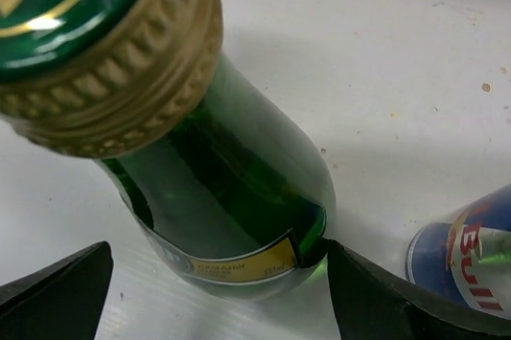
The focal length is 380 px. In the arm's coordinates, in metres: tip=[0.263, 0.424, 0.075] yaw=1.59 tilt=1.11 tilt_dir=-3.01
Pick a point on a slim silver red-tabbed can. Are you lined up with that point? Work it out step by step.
Slim silver red-tabbed can: at (469, 259)
Going straight down, the gripper lands at: (246, 264)
Offset right in the image ≈ 0.085 m
Offset up in the image ≈ -0.005 m
Image right, in the arm's axes = (cos(yaw), sin(yaw)) = (cos(1.59), sin(1.59)) = (-0.019, 1.000)
Image up, in the arm's axes = (-sin(yaw), cos(yaw)) = (-1.000, -0.019)
Move = offset right * image right + offset up * image up = 0.085 * (-0.019, 1.000) + (-0.005) * (-1.000, -0.019) = (0.003, 0.085) m
New position = tip + move = (0.263, 0.424) + (0.003, 0.085) = (0.266, 0.509) m
Length of the move = sqrt(0.003^2 + 0.085^2) = 0.085 m
Lined up (within 0.02 m)? 0.085 >= 0.02, so no
